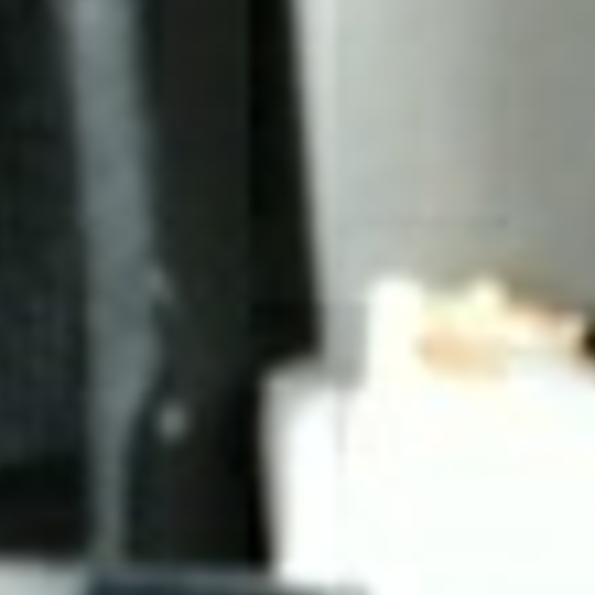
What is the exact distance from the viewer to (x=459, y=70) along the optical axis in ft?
0.944

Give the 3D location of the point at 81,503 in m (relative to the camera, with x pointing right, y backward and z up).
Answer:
(-0.041, -0.314, -0.039)

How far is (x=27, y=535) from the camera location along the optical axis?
0.312m

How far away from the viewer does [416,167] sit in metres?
0.292

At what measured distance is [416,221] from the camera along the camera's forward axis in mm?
292

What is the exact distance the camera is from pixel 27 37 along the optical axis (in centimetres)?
28.3

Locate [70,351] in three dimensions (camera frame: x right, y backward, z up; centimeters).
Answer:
(-4.1, -30.3, -1.0)

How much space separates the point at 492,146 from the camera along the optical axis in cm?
28.6

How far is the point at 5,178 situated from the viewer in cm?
28.7

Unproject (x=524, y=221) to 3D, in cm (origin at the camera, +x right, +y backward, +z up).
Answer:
(3.9, -28.3, 1.3)

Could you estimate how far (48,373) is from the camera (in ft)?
0.991

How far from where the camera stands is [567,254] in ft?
0.916
